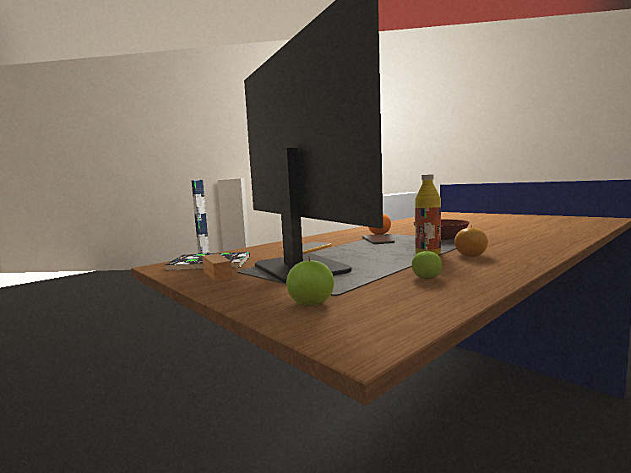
I'd like the distance from the camera to point (577, 207). (Unit: m) Just the number.
Answer: 1.59
What is the depth value of the bottle at (427, 217) in m? Just the number.
Answer: 0.94
For this image, determine the depth of the block at (217, 267). (Unit: m) Just the number.
Answer: 0.81
Is it the case that point (376, 231) lies farther from the camera than point (481, 387)? Write 1 for yes and 0 for no.
Answer: 0
Is the phone at (378, 239) out past 0.56 m from the camera? Write 1 for yes and 0 for no.
Answer: 1
Tell me the distance from the viewpoint to point (354, 449). (Unit: m) Just the number.
Answer: 1.34
By how much does the camera's distance to point (181, 323) exceed its distance to point (209, 432) in m? Just the number.
Answer: 1.19
